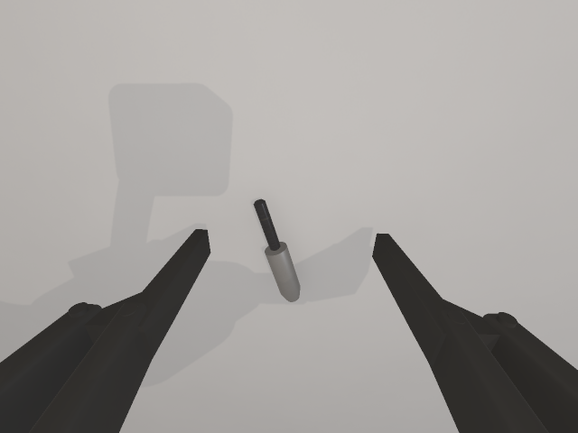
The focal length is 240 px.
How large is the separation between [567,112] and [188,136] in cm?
17.6

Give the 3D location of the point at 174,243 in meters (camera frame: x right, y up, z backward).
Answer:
(-0.068, -0.016, -0.142)

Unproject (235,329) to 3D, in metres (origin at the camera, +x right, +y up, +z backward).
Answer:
(-0.039, -0.083, -0.175)

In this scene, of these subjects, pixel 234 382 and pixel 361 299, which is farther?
pixel 234 382

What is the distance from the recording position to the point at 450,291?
0.157 m

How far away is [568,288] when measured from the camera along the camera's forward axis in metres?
0.155

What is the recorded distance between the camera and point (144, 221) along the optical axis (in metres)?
0.136

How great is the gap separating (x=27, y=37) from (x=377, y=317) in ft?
0.764

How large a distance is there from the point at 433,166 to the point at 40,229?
0.723ft

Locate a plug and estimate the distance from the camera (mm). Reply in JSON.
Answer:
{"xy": [278, 255], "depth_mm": 130}

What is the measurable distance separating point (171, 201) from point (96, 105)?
0.053 metres

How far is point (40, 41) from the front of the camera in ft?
0.325

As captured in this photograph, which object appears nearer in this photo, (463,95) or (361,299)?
(463,95)

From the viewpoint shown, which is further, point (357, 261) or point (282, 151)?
point (357, 261)

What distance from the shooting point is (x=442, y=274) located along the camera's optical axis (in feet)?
0.494

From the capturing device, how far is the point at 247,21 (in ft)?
0.313

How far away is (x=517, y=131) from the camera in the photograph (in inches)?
4.44

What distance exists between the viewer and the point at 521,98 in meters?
0.107
